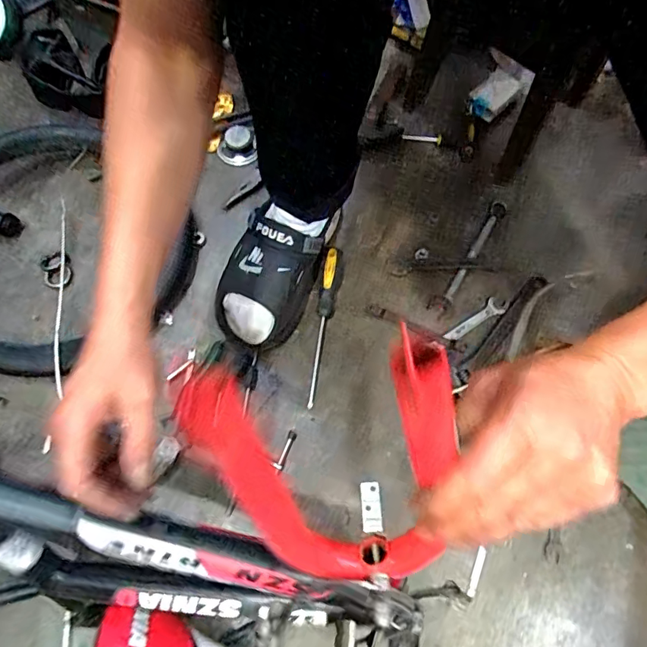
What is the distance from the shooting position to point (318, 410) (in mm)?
604

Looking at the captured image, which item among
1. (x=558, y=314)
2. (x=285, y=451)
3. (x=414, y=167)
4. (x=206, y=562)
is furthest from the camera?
(x=414, y=167)

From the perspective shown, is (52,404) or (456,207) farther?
(456,207)

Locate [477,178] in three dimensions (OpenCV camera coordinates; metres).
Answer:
(0.239, -0.224, 0.719)

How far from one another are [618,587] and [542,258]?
1.396 feet

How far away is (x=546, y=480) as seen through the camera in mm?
253

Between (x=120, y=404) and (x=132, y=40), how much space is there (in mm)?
277

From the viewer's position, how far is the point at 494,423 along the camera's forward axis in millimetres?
255

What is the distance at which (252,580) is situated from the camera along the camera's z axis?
0.377 metres

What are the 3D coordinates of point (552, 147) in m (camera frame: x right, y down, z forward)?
(0.362, -0.280, 0.735)

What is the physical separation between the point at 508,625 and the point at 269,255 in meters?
0.513

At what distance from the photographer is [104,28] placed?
0.754m

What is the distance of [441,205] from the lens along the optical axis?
2.308 feet

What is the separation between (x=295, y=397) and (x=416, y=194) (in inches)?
14.29

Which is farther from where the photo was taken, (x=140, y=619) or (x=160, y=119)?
(x=140, y=619)

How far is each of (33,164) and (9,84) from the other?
0.231 meters

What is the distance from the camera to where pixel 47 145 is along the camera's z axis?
2.386 ft

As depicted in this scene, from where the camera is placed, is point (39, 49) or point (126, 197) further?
point (39, 49)

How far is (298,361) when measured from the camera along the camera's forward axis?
621mm

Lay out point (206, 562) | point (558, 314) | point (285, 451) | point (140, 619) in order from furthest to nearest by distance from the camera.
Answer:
point (558, 314) → point (285, 451) → point (140, 619) → point (206, 562)

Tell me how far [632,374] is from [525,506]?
106 mm

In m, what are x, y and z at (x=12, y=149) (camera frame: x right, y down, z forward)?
(-0.470, -0.263, 0.701)

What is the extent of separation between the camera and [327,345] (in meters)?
0.626
